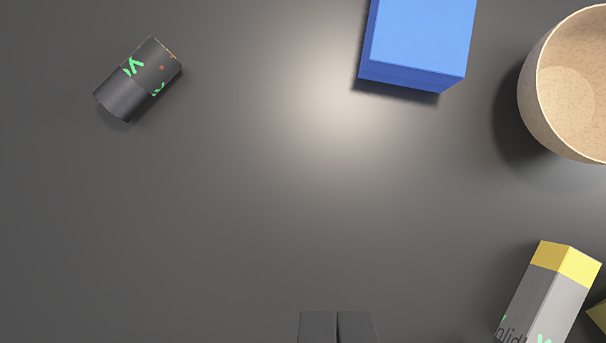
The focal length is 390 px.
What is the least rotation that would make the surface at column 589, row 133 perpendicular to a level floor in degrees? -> 45
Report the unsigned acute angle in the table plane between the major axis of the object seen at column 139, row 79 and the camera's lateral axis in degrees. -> 47
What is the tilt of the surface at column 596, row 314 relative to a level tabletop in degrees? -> 90
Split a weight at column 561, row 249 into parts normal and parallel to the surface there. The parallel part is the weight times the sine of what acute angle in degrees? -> 90
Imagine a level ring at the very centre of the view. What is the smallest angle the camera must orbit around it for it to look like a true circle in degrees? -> 4
